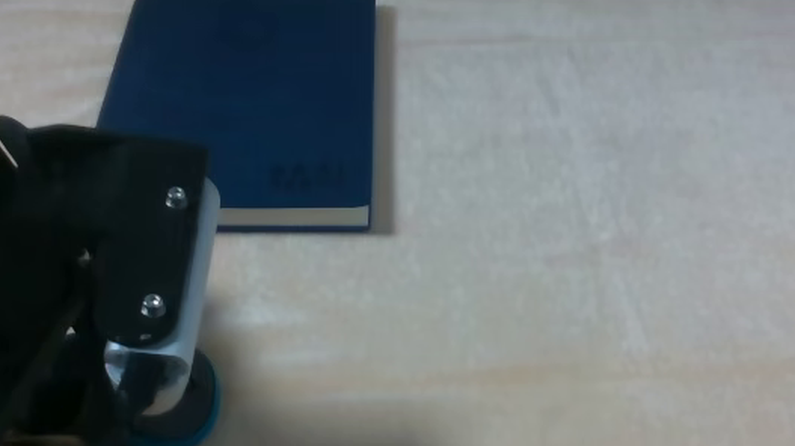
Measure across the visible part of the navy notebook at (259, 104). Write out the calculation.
Actual size: about 15.5 cm
Edges: (103, 104), (371, 104)
Size in the image = 371 - 103 = 268 px
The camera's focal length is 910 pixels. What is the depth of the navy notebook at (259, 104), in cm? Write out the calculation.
Distance = focal length * actual size / size in the image = 910 * 15.5 / 268 = 52.6 cm
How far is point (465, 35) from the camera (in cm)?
60.7
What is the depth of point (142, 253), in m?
0.268
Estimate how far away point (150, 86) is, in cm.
53.7
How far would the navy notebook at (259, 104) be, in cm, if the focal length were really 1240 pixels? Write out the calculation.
Distance = focal length * actual size / size in the image = 1240 * 15.5 / 268 = 71.7 cm
